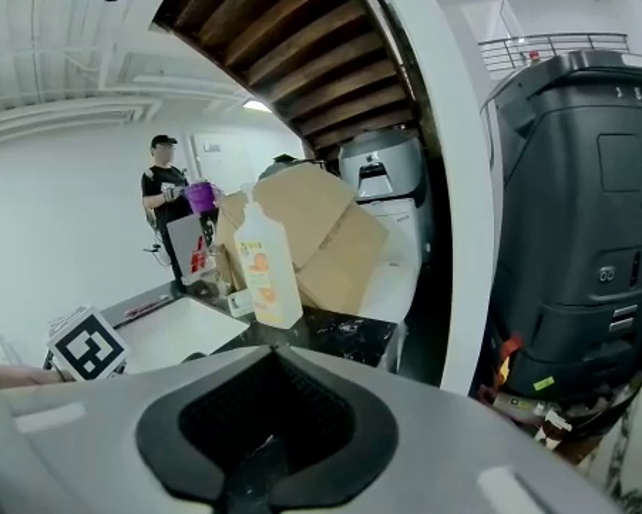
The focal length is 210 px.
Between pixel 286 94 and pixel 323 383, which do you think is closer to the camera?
pixel 323 383

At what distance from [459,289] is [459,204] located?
21.8cm

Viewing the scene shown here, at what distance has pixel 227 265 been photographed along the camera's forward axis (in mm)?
624

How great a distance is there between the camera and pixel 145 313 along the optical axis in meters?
0.598

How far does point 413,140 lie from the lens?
1249 millimetres

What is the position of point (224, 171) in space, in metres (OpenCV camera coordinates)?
(-1.406, -1.284, 2.828)

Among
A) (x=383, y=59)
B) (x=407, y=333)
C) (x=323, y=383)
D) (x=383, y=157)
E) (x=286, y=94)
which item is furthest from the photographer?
(x=286, y=94)

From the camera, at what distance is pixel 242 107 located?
2998 millimetres

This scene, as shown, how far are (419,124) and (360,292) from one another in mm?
2117

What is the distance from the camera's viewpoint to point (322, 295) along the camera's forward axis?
518 mm

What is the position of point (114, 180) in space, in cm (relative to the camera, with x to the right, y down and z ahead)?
(-225.4, -86.1, 162.0)

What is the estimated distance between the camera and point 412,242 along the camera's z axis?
3.199ft

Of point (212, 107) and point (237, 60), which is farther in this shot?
point (212, 107)

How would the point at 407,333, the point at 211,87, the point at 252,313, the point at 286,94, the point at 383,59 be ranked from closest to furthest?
the point at 252,313
the point at 407,333
the point at 383,59
the point at 286,94
the point at 211,87

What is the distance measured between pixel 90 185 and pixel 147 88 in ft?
4.001

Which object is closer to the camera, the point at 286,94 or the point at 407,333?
the point at 407,333

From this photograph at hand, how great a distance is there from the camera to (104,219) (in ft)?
5.150

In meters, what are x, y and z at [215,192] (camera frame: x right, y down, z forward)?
(-0.618, -0.385, 1.141)

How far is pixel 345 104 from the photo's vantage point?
191.0 cm

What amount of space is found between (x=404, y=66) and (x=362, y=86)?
612 millimetres

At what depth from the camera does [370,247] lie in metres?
0.767

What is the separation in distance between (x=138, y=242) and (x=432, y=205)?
2844mm

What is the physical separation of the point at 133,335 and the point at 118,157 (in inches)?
95.88
